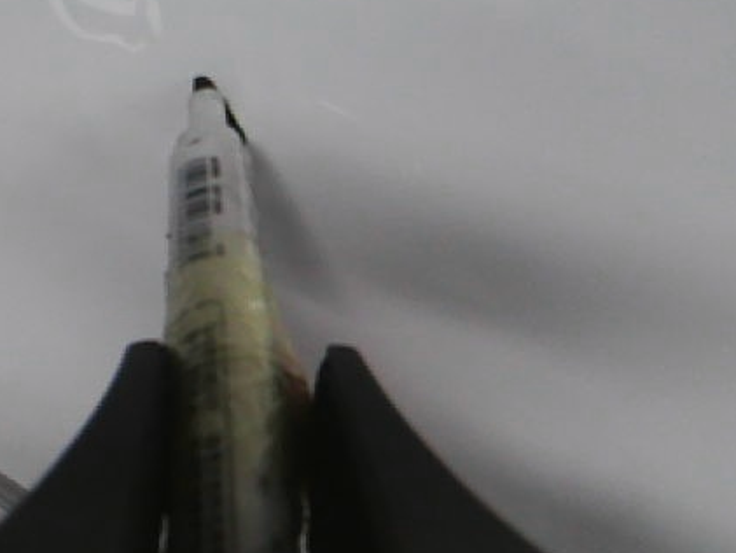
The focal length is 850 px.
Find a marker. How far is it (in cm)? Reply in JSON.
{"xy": [242, 389], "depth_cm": 9.4}
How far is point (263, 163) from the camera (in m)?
0.170
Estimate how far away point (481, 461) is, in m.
0.168
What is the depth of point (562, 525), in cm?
16.5
